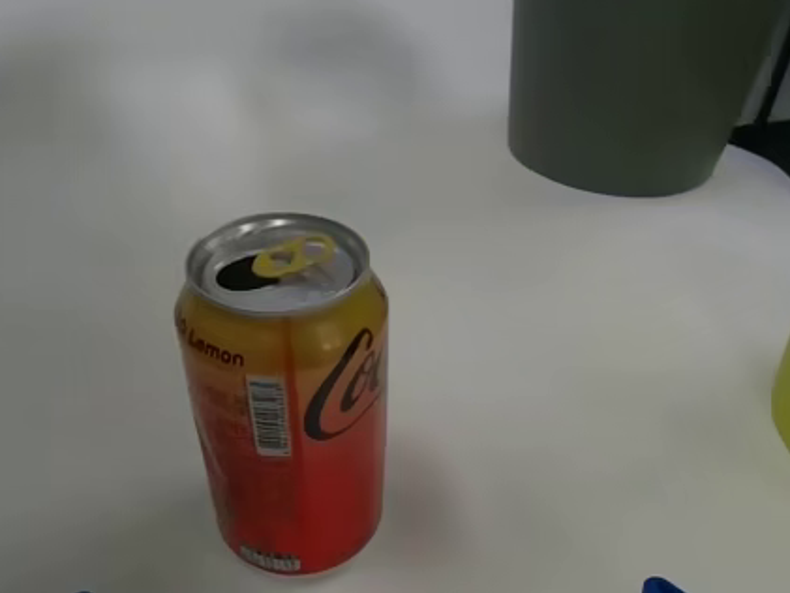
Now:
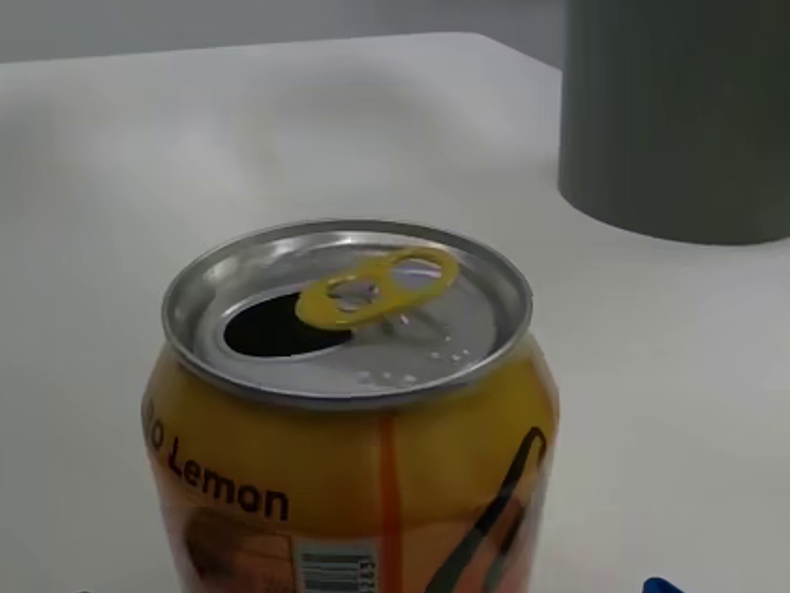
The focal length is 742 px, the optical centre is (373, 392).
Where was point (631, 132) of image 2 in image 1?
[555, 101]
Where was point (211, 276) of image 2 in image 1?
[209, 246]
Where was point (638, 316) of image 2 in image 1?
[543, 253]
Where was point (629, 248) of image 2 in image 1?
[551, 196]
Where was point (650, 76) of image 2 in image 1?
[568, 57]
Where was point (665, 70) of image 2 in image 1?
[579, 53]
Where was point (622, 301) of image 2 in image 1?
[533, 241]
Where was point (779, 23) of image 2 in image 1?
[665, 23]
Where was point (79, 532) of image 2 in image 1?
[122, 394]
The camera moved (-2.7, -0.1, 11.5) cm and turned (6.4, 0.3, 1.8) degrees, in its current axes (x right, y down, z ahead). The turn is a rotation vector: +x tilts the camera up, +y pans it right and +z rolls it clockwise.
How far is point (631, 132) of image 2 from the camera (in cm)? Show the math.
Match in image 1: (555, 101)
Lens distortion: small
Corrected for the turn = (555, 101) rotated by (-6.4, -0.3, -1.8) degrees = (537, 188)
Shift in x = 537 - 631 = -94 px
Pixels from centre = 537 - 373 = 164 px
Depth = (focal length × move right - pixels from centre × move ahead) / shift = (742 × (-2.7) - 164 × 11.5) / (-94) = (-2003.4 - 1886) / (-94) = -3889.4 / (-94) = 41.4 cm
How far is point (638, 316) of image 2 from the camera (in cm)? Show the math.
Match in image 1: (543, 253)
Lens distortion: small
Corrected for the turn = (543, 253) rotated by (-6.4, -0.3, -1.8) degrees = (533, 332)
Shift in x = 533 - 638 = -105 px
Pixels from centre = 533 - 373 = 160 px
Depth = (focal length × move right - pixels from centre × move ahead) / shift = (742 × (-2.7) - 160 × 11.5) / (-105) = (-2003.4 - 1840) / (-105) = -3843.4 / (-105) = 36.6 cm
